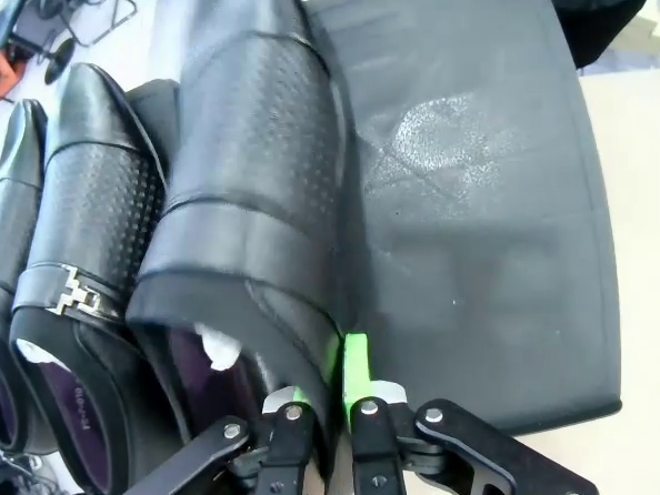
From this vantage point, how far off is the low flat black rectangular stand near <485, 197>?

18.0 cm

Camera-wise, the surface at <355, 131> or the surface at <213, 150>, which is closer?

the surface at <213, 150>

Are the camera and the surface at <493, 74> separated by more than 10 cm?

yes

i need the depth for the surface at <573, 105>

15.8 cm

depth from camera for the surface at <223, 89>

16.2 cm

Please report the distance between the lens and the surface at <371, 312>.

20.4 cm

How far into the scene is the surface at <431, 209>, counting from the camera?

18.9 cm

